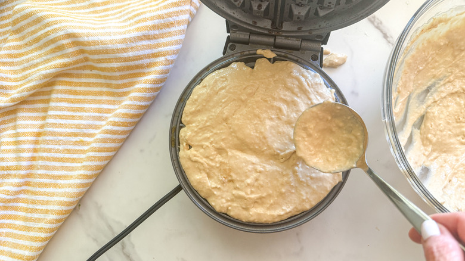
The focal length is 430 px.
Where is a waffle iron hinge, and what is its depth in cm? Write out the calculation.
Position in the image: (275, 42)
Edges: (226, 40), (322, 49)
Span in the image = √((322 - 226)² + (49 - 40)²) = 96 px
True span ≈ 10.9 cm
Depth = focal length · true span / span in the image = 430 · 10.9 / 96 = 48.8 cm
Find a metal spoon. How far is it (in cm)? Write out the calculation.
Position in the image: (347, 151)
Edges: (303, 112), (437, 233)
Span in the image = √((437 - 303)² + (233 - 112)²) = 181 px
True span ≈ 18.8 cm
Depth = focal length · true span / span in the image = 430 · 18.8 / 181 = 44.7 cm
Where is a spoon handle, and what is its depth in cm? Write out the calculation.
Position in the image: (400, 202)
Edges: (366, 169), (422, 223)
Span in the image = √((422 - 366)² + (223 - 169)²) = 78 px
True span ≈ 6.7 cm
Depth = focal length · true span / span in the image = 430 · 6.7 / 78 = 36.9 cm
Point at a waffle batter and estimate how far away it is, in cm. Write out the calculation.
Position in the image: (252, 140)
Edges: (246, 65), (259, 221)
Span in the image = √((259 - 246)² + (221 - 65)²) = 157 px
True span ≈ 17.0 cm
Depth = focal length · true span / span in the image = 430 · 17.0 / 157 = 46.6 cm
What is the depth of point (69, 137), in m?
0.525
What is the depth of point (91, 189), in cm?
53.8
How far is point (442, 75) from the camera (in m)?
0.510
